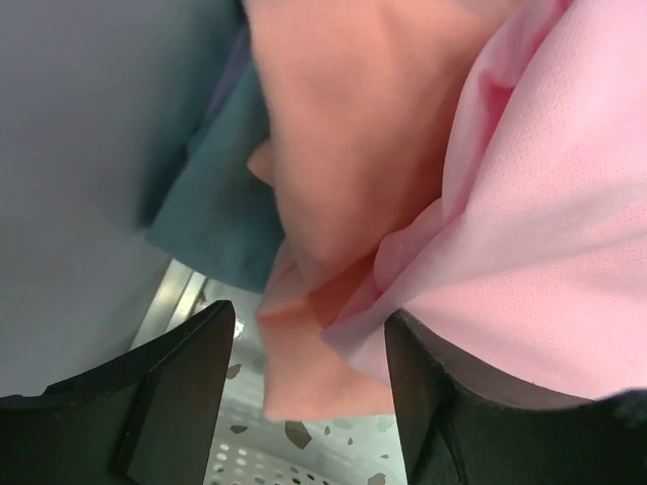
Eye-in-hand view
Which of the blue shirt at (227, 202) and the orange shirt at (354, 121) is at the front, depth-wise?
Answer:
That would be the orange shirt.
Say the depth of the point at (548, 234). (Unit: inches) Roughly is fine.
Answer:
The depth is 4 in.
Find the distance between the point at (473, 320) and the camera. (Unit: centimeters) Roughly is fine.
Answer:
14 cm, roughly.
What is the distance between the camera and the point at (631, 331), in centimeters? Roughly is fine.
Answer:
15 cm from the camera.
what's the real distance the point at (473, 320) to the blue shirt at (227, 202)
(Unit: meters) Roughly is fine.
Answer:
Approximately 0.11 m.
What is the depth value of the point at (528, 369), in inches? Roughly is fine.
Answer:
The depth is 6 in.
